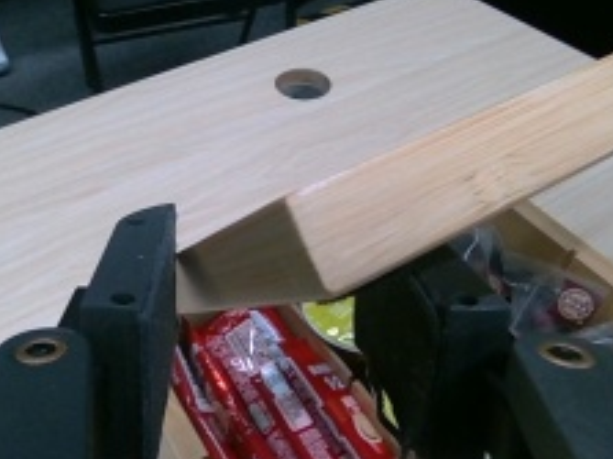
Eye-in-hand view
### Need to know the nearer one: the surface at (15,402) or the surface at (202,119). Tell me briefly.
Looks like the surface at (15,402).

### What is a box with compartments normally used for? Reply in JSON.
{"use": "storing and organising small items"}

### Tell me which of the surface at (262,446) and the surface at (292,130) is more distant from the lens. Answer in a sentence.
That's the surface at (292,130).

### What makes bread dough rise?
Yeast

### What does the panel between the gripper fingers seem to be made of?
It seems to be made of light-coloured wood or bamboo.

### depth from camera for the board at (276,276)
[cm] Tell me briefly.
About 8.3 centimeters.

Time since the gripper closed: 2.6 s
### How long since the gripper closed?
The gripper closed 2.6 s ago.

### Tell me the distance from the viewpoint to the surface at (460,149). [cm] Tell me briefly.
Close to 8.2 centimeters.

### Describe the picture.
A black two-fingered gripper holds a pale wooden panel over an open box containing red packets and other wrapped items, on a light wood-grain table with a round hole.

